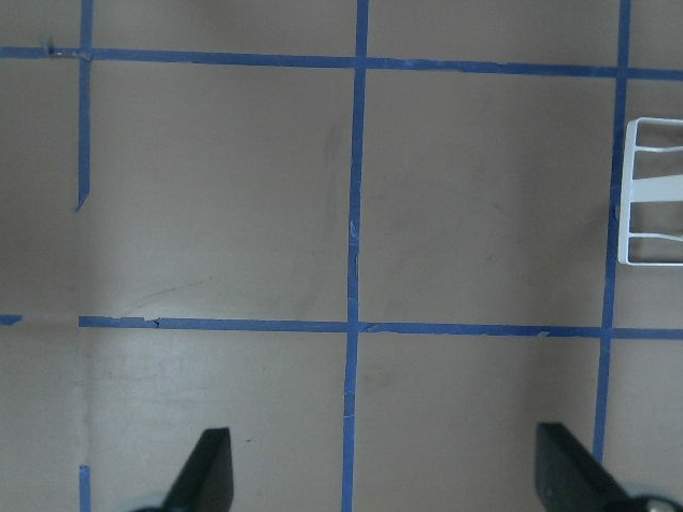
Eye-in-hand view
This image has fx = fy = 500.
(1) Guess how far the point at x=40, y=344 is from the lens. Tell me briefly.
Solution: 458 millimeters from the camera.
(2) how far away is the point at x=98, y=264 from the point at x=88, y=460
Tell me briefly.
Solution: Around 186 millimeters.
(3) Quick one: depth of the point at x=145, y=363? Tell me briefly.
Solution: Its depth is about 461 millimeters.
